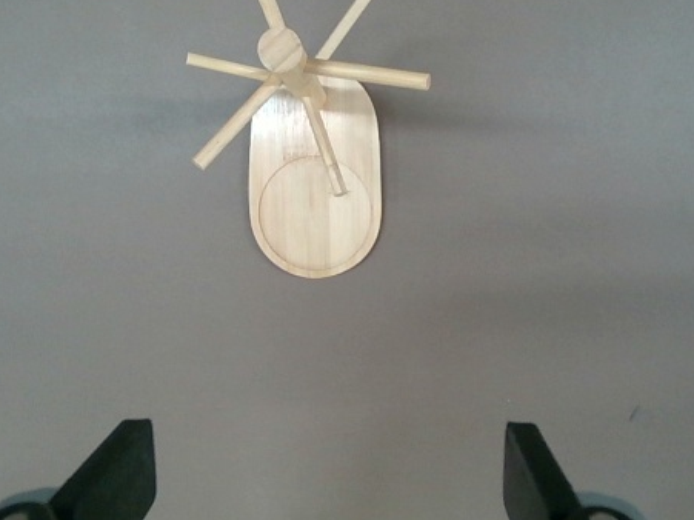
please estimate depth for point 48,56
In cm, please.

60.9

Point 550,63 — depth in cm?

60.4

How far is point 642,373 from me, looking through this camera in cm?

66.1

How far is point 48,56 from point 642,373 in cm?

72.3

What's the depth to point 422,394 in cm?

67.0

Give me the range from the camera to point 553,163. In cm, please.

62.2

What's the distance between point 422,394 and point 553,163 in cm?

29.0

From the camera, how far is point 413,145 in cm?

62.1

